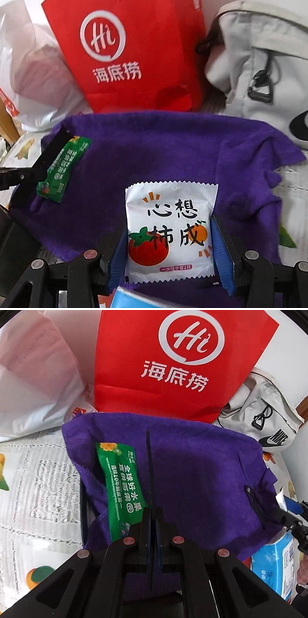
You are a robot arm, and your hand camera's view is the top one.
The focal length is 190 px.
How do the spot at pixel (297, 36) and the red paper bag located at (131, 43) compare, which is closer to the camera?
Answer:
The spot at pixel (297, 36), by the look of it.
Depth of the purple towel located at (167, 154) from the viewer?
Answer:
Somewhere near 242 mm.
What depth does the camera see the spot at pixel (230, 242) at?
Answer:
It's about 74 mm away.
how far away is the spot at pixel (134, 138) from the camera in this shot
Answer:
I'd say 277 mm.
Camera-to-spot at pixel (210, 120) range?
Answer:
I'd estimate 226 mm.
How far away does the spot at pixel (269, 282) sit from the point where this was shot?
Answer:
Its depth is about 45 mm.
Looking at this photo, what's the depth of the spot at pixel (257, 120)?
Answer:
It's about 203 mm away.
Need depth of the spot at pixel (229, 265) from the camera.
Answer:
Around 62 mm.
